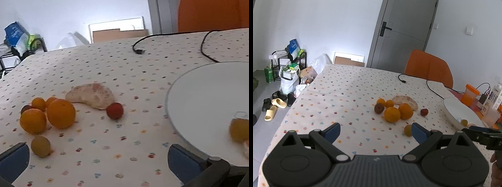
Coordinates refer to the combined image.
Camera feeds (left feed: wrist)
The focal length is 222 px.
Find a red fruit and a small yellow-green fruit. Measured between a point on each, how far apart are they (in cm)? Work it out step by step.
Red fruit: pixel (115, 111), depth ≈ 30.1 cm
Small yellow-green fruit: pixel (41, 146), depth ≈ 26.6 cm
Gap across the image ≈ 10.4 cm
Depth gap = 30.1 - 26.6 = 3.5 cm
Distance = √(gap across the image² + depth gap²) = √(10.4² + 3.5²) = 11.0 cm
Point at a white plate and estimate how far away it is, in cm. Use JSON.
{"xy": [210, 89], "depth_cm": 28.2}
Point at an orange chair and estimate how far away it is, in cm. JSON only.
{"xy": [236, 3], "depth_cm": 63.0}
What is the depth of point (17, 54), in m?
2.018
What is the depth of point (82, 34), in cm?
192.3
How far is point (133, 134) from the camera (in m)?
0.271
